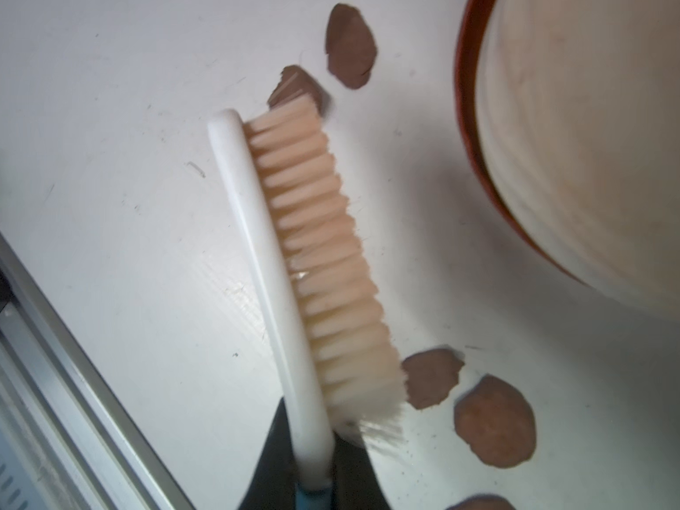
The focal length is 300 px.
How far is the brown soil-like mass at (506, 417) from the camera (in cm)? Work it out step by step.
Actual size ≈ 3.9 cm
Endpoints: (472, 450), (525, 399)
Apparent size = √((525 - 472)² + (450 - 399)²) = 74 px
Depth = focal length · actual size / apparent size = 300 · 3.9 / 74 = 15.8 cm
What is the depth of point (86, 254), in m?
0.23
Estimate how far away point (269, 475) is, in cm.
6.4
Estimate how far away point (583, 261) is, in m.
0.12
